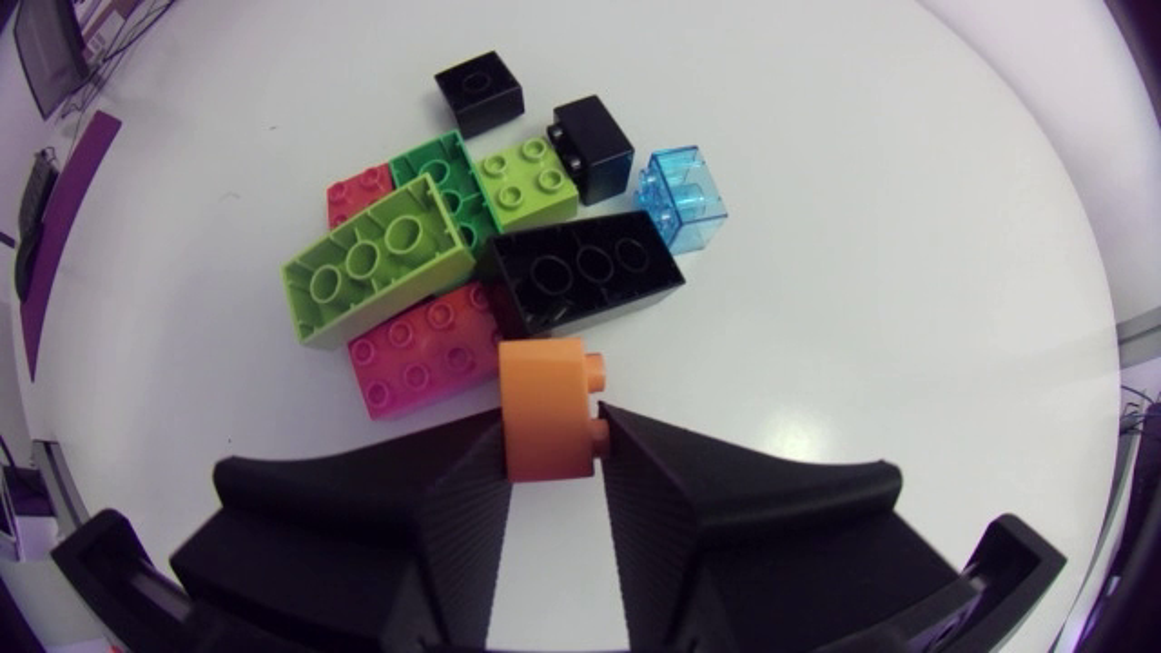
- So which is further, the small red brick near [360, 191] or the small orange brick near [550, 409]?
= small red brick
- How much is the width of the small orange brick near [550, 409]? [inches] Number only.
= 0.9
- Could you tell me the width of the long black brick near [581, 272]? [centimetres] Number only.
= 3.2
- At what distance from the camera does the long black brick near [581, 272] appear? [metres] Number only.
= 0.126
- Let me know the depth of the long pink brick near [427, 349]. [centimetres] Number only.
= 13.5
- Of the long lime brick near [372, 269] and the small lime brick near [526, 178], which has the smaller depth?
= long lime brick
